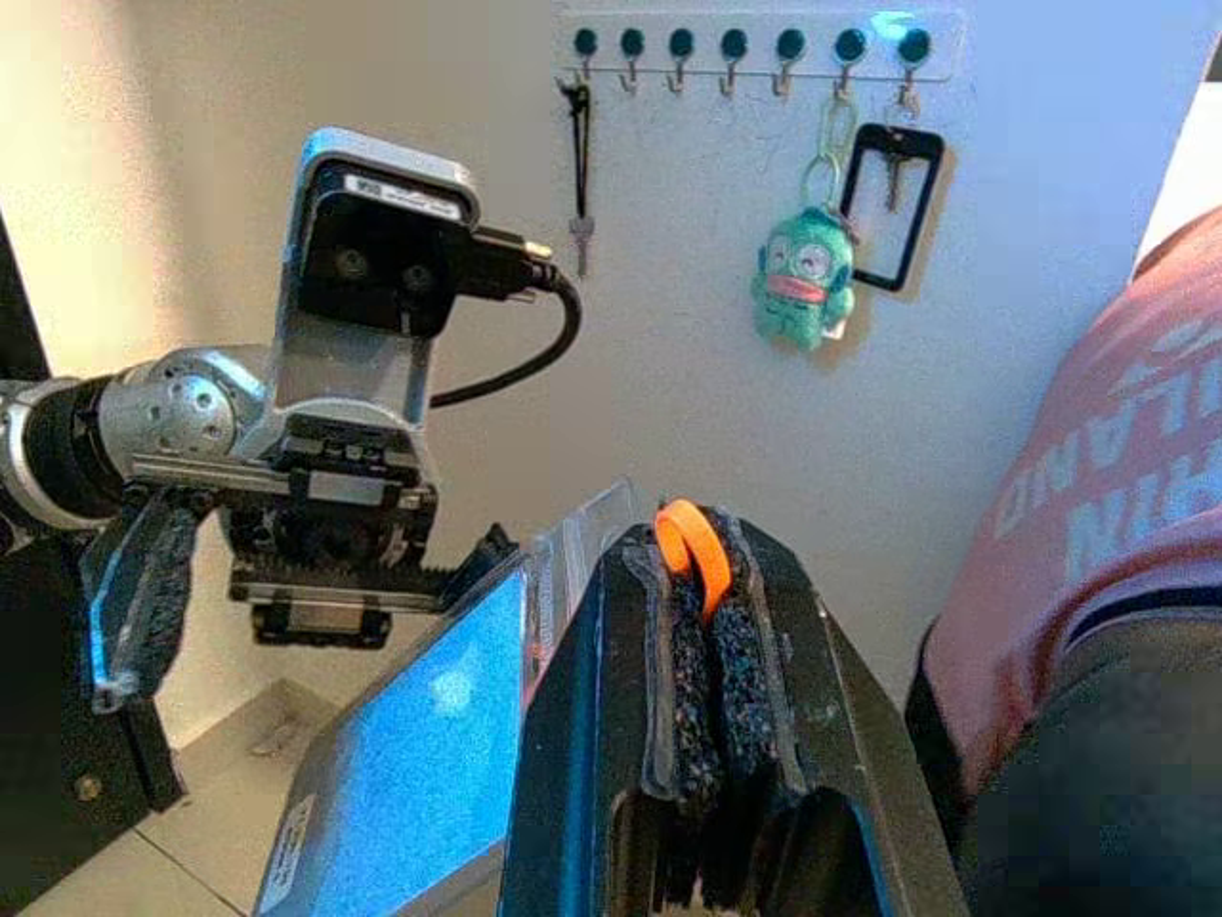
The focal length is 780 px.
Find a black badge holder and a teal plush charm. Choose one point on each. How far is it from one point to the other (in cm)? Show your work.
Black badge holder: at (902, 144), depth ≈ 49.8 cm
Teal plush charm: at (804, 281), depth ≈ 54.6 cm
Gap across the image ≈ 9.3 cm
Depth gap = 54.6 - 49.8 = 4.8 cm
Distance = √(gap across the image² + depth gap²) = √(9.3² + 4.8²) = 10.5 cm
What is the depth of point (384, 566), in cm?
21.4
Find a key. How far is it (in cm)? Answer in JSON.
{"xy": [583, 224], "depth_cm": 65.0}
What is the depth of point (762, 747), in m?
0.068
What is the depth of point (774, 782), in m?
0.066
